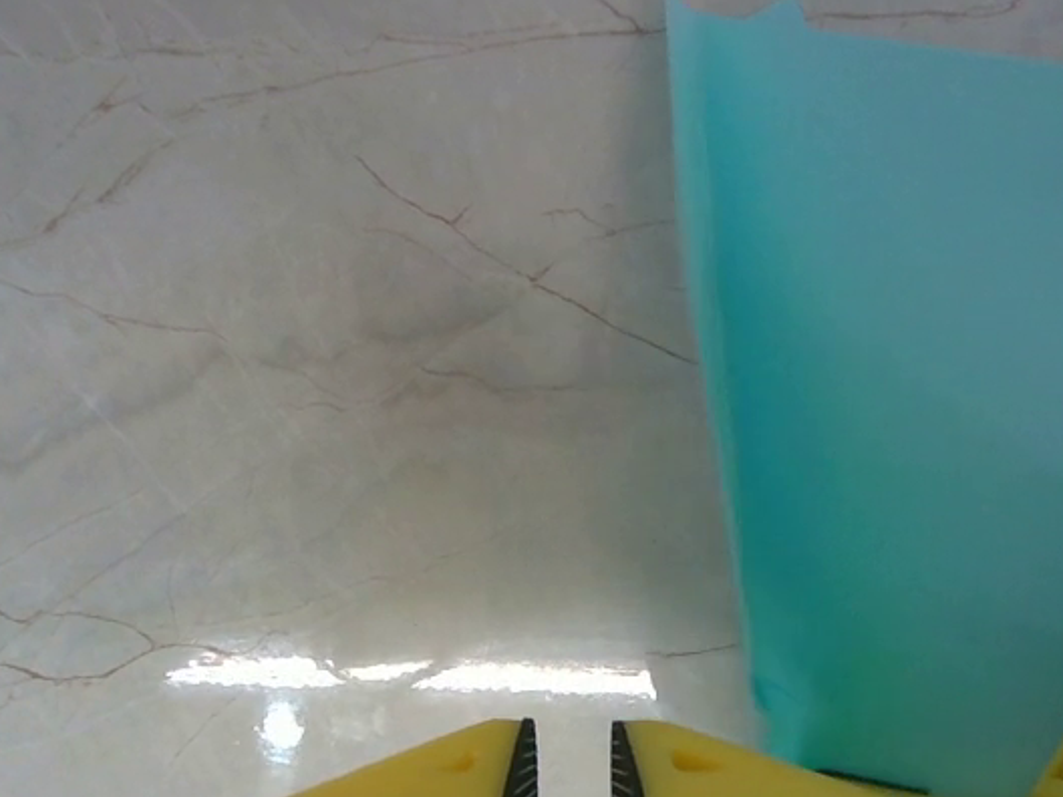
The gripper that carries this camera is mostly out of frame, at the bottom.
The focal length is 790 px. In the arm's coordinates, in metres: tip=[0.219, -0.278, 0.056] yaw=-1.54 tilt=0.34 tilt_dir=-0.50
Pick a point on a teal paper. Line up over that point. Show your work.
Teal paper: pixel (943, 377)
Going straight down, the gripper lands at: (527, 635)
Gap right in the image ≈ 0.069 m
Gap up in the image ≈ 0.042 m
Image right, in the arm's axes = (cos(yaw), sin(yaw)) = (cos(-1.54), sin(-1.54)) = (0.031, -1.000)
Image up, in the arm's axes = (-sin(yaw), cos(yaw)) = (1.000, 0.031)
Move = gap right * image right + gap up * image up = 0.069 * (0.031, -1.000) + 0.042 * (1.000, 0.031) = (0.044, -0.068) m
Goal = tip + move = (0.219, -0.278) + (0.044, -0.068) = (0.263, -0.346) m
Distance to move = sqrt(0.044^2 + (-0.068)^2) = 0.081 m
Lined up before moving (within 0.02 m)? 0.081 >= 0.02, so no
